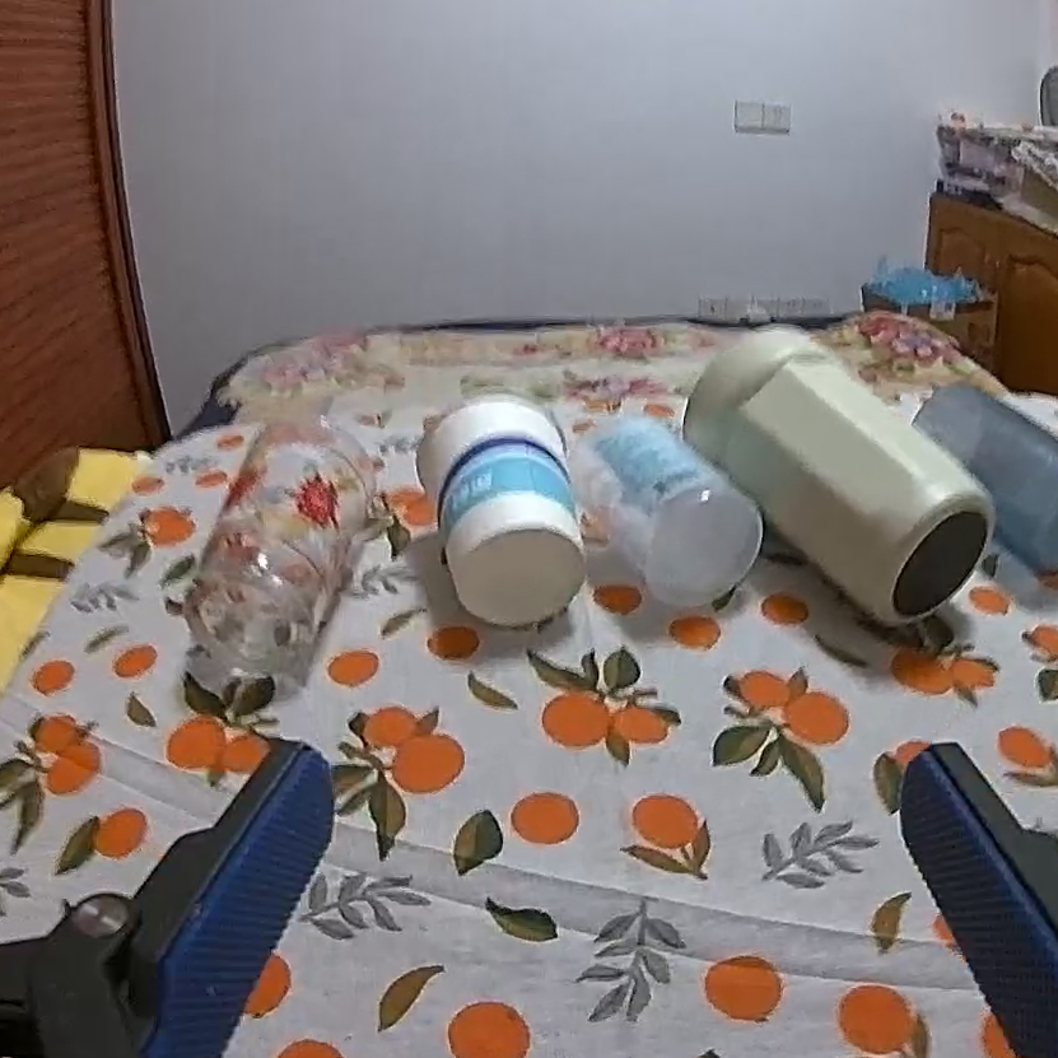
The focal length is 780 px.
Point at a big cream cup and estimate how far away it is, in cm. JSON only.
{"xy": [839, 489], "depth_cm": 30.1}
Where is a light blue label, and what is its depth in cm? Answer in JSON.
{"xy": [646, 461], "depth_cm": 32.5}
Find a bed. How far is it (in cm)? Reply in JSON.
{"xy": [627, 963], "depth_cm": 19.1}
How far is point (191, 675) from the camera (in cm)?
27.8
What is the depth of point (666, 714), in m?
0.274
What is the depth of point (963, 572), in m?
0.312
